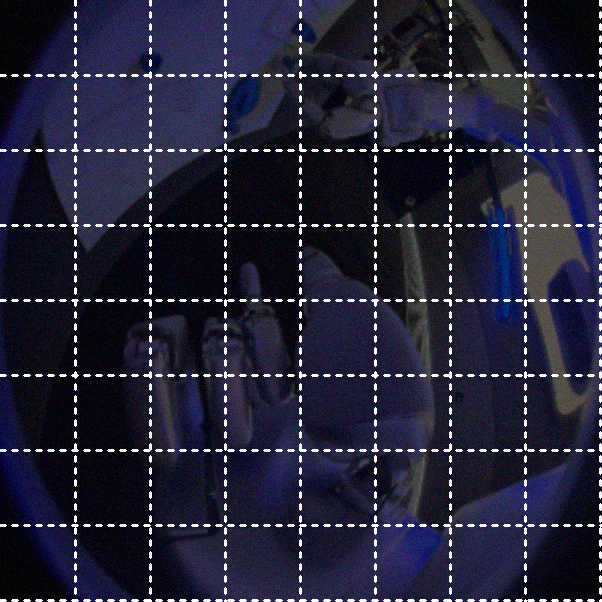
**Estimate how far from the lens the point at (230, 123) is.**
195 millimetres

